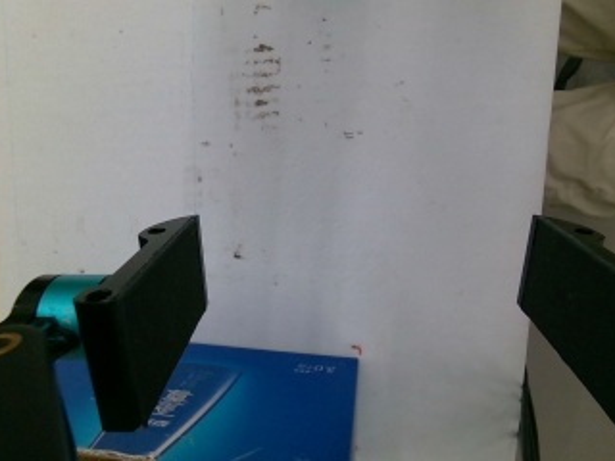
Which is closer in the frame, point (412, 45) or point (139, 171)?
point (412, 45)

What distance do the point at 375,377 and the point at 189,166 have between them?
0.828ft

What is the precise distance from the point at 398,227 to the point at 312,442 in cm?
18.1

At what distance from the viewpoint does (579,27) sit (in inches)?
17.47

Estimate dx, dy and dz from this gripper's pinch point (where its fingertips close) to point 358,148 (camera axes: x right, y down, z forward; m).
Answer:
(0.028, -0.077, 0.240)

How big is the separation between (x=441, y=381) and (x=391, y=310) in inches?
3.07

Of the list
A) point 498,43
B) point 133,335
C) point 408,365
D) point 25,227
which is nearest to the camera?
point 133,335

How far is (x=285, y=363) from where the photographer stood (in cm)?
35.9

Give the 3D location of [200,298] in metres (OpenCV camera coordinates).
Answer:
(-0.028, 0.018, 0.112)

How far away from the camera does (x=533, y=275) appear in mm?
102

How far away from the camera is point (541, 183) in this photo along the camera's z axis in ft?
1.094

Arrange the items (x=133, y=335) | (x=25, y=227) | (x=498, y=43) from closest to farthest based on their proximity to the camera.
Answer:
1. (x=133, y=335)
2. (x=498, y=43)
3. (x=25, y=227)

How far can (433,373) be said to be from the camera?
0.364 m

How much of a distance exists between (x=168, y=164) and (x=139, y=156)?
0.028 meters

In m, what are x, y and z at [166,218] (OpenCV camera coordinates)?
(-0.128, -0.011, 0.386)

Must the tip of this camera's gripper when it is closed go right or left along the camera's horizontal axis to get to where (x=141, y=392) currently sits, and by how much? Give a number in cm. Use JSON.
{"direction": "left", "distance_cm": 4.5}

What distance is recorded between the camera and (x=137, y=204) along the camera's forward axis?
38.9cm

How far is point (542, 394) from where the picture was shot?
96.0 centimetres

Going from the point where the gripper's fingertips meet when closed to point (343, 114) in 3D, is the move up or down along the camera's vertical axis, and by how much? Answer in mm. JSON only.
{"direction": "up", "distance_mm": 106}

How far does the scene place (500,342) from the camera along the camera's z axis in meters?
0.352

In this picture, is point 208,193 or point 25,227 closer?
point 208,193

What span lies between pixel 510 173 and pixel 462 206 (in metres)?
0.047

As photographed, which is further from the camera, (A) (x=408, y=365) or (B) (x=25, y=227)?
(B) (x=25, y=227)

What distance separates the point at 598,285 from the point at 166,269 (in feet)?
0.281

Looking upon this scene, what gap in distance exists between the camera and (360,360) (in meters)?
0.373

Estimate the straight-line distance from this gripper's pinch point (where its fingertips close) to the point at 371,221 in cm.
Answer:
24.9

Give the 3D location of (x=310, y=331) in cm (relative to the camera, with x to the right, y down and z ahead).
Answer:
(0.3, 9.1, 37.7)
